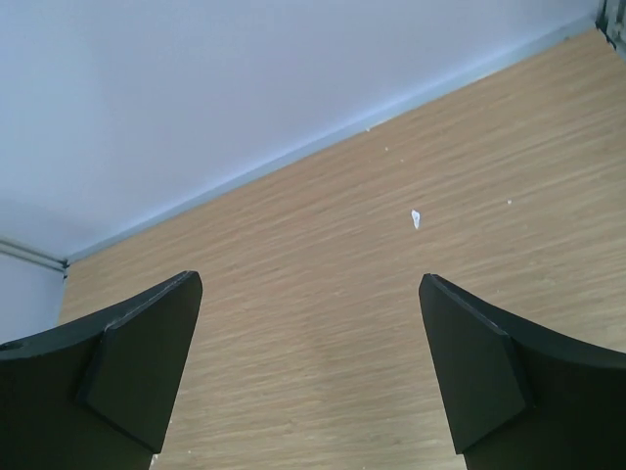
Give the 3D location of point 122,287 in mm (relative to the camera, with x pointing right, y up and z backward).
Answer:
(-390, -107, -774)

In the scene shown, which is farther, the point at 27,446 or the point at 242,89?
the point at 242,89

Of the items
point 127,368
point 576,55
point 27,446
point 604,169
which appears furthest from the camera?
point 576,55

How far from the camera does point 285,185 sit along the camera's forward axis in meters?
0.670

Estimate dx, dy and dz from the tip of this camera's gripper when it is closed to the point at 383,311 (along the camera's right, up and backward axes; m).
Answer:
(0.092, -0.082, -0.345)

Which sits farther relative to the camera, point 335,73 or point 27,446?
point 335,73

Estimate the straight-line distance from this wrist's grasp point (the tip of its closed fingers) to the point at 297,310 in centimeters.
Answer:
41.8

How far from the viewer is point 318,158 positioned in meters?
0.659

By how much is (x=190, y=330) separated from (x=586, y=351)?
11.9cm

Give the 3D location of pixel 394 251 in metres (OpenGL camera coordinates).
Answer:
(0.109, -0.023, -0.522)

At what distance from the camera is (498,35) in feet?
1.786

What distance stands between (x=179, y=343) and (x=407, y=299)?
39.8 cm

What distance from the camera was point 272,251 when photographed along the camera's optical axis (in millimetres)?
624

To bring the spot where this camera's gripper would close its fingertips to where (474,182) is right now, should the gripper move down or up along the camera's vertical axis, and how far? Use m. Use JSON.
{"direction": "up", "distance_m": 0.087}

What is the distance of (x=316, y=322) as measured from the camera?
0.535 metres

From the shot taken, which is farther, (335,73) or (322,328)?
(335,73)

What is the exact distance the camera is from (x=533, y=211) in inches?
17.96

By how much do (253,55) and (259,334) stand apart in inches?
15.75

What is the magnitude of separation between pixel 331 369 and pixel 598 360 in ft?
1.510

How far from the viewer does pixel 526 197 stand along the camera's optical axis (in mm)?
467

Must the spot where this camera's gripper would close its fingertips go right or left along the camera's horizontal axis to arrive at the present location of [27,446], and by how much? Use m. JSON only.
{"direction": "left", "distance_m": 0.047}

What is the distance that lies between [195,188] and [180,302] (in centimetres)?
67.8

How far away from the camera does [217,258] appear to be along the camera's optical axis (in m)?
0.677

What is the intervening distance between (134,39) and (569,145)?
56.5 centimetres

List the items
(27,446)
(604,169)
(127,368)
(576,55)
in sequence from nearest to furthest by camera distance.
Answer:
(27,446) → (127,368) → (604,169) → (576,55)

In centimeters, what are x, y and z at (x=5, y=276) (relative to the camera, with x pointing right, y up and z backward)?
(-68.5, -9.3, -84.0)

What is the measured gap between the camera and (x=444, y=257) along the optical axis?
19.15 inches
